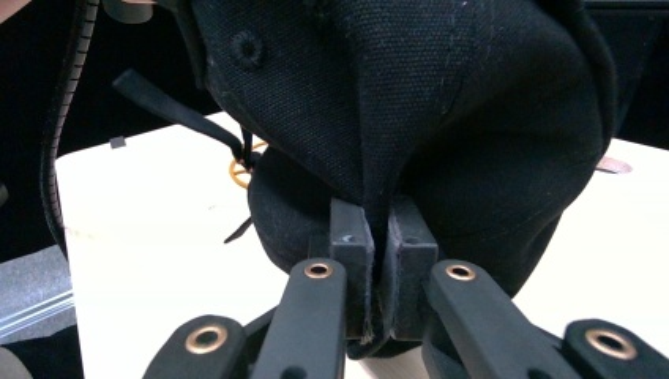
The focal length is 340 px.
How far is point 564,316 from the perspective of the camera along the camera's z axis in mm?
224

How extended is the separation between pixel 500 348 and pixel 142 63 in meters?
1.256

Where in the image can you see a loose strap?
[182,111]

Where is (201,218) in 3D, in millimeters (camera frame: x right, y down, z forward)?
(-138, 31, 355)

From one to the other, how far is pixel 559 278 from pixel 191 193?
1.210ft

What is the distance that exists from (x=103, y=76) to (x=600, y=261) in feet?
4.029

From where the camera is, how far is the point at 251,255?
0.990 ft

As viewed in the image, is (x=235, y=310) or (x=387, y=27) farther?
(x=235, y=310)

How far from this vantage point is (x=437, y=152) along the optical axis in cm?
9.3

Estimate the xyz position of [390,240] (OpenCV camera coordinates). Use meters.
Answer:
(0.013, 0.012, 0.079)

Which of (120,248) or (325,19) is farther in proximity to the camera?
(120,248)

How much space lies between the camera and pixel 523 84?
0.256ft

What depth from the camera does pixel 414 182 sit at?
96 millimetres

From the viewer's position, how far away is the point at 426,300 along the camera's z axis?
0.237 feet

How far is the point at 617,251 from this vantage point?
267 millimetres

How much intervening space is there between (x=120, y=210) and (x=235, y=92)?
14.54 inches

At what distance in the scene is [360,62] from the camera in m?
0.068
